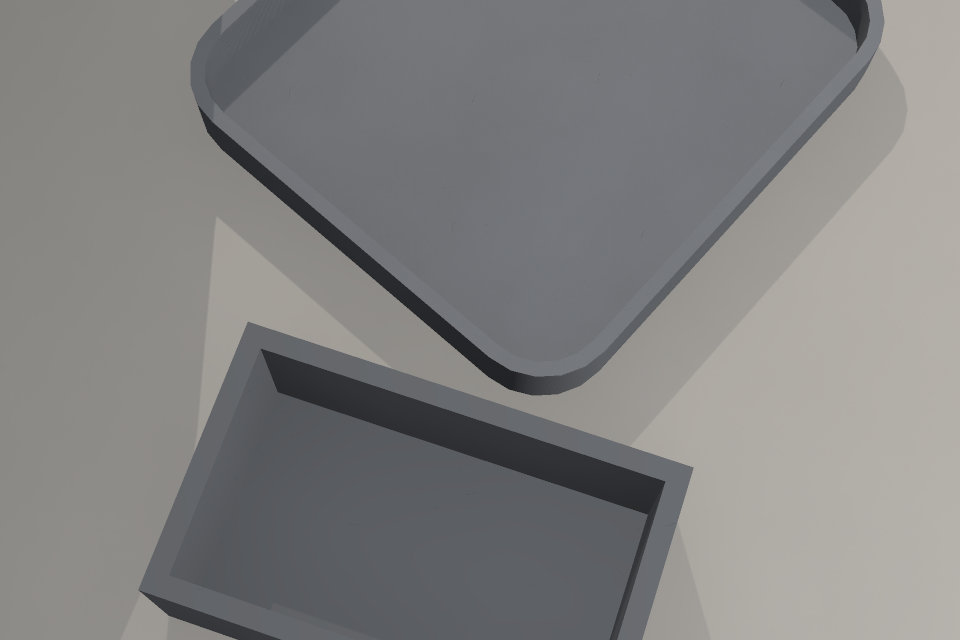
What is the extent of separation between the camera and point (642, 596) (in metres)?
0.450

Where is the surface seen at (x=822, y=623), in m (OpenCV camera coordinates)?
(0.108, 0.096, 0.497)

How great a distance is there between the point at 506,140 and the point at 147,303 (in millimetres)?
135

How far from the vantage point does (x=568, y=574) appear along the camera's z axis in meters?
0.499

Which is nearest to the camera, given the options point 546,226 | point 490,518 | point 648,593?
point 648,593

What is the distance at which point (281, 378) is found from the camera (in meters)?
0.499

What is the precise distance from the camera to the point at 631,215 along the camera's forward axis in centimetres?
53.9

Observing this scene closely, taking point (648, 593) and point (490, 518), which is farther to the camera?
point (490, 518)

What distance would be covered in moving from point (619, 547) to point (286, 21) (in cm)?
22.1

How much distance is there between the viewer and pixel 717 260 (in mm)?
537

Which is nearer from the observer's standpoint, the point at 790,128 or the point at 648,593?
the point at 648,593

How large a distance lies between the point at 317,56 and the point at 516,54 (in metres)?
0.071

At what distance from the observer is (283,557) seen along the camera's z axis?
49.9cm

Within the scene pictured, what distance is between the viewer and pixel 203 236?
1.766 feet

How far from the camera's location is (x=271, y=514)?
0.504 metres

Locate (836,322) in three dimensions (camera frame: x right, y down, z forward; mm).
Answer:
(120, 1, 530)

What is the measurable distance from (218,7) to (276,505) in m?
0.186

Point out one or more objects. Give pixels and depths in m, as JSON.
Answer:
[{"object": "tray", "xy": [405, 512], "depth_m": 0.505}]
